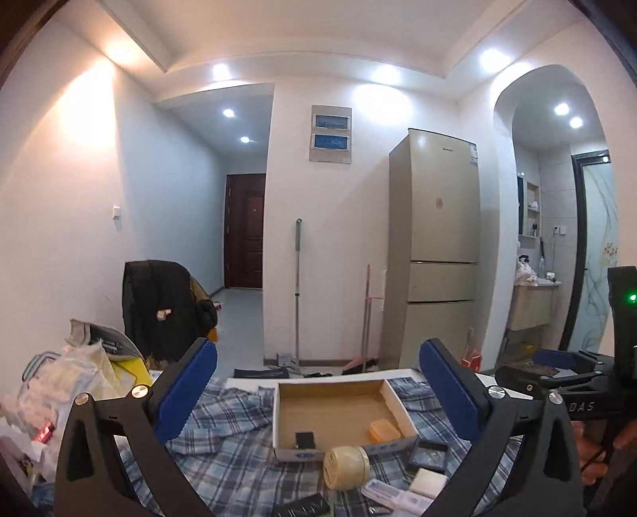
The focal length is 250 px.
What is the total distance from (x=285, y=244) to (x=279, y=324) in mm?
625

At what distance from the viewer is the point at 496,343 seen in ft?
5.075

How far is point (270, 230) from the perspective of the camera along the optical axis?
1789 mm

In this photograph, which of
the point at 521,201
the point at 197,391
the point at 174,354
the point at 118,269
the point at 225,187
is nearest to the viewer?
the point at 197,391

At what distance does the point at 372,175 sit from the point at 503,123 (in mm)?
1253

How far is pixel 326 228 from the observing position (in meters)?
1.800

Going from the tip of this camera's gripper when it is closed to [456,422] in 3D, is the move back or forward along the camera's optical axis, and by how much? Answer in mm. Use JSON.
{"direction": "back", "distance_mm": 63}

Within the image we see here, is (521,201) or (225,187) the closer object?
(521,201)

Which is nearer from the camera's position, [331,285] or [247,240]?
[331,285]

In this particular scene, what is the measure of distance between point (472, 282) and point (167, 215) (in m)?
2.974

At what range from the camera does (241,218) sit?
4.322m

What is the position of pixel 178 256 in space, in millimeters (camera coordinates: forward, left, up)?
(2686, 1727, 152)

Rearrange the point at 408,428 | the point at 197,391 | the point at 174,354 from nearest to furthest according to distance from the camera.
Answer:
1. the point at 197,391
2. the point at 408,428
3. the point at 174,354

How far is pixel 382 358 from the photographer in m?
1.802

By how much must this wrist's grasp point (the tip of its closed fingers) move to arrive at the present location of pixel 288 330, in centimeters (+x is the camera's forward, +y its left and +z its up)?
(175.0, 23.5, -45.2)

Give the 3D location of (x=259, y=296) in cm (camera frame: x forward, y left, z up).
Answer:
(404.8, 98.9, -47.9)

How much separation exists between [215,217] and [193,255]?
1070 mm

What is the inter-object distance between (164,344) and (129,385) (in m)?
1.099

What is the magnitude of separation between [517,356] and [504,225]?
1445 mm

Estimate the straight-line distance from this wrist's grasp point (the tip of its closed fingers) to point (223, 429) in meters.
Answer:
0.374

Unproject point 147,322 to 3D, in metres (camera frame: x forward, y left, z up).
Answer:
(1.246, 1.079, -0.342)

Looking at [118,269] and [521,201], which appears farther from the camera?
[521,201]

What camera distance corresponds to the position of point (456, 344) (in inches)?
57.11

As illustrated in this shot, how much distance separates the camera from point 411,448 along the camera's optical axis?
318mm

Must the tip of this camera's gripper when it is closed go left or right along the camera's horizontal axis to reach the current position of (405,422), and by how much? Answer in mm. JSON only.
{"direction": "right", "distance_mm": 162}

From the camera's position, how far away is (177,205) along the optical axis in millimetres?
2552

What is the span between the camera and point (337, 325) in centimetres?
188.6
